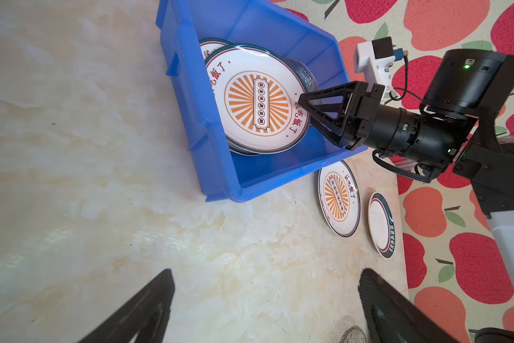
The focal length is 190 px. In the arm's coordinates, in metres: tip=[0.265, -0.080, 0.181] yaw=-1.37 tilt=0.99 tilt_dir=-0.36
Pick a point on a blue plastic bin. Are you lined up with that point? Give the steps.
Blue plastic bin: at (263, 25)
Where the gripper would land if lowered vertically: (170, 255)
Gap right in the image ≈ 0.071 m
Gap up in the image ≈ 0.314 m
Image right, in the arm's axes = (cos(yaw), sin(yaw)) = (cos(-1.37), sin(-1.37)) = (0.199, -0.980)
Image up, in the arm's axes = (-sin(yaw), cos(yaw)) = (0.980, 0.199)
Move = gap right × image right + gap up × image up = 0.071 × (0.199, -0.980) + 0.314 × (0.980, 0.199) = (0.322, -0.007) m
Goal = tip + move = (0.265, -0.080) + (0.322, -0.007) = (0.587, -0.087) m
Distance to move = √(0.322² + (-0.007)²) = 0.322 m
Lined up (within 0.02 m)? 0.322 ≥ 0.02, so no
